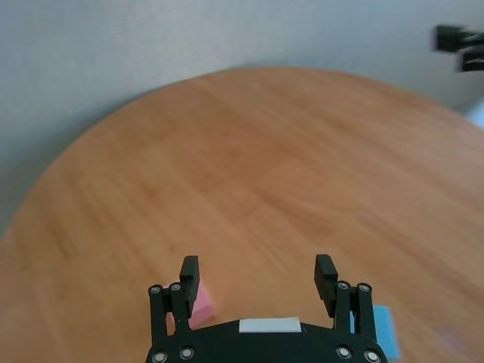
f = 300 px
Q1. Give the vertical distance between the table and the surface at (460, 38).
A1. 166 millimeters.

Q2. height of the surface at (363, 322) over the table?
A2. 127 millimeters.

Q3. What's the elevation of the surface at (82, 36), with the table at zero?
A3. 99 millimeters.

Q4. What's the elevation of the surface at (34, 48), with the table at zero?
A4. 98 millimeters.

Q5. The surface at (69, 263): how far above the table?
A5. 0 millimeters.

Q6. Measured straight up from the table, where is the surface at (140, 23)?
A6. 99 millimeters.

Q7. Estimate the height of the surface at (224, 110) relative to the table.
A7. 0 millimeters.

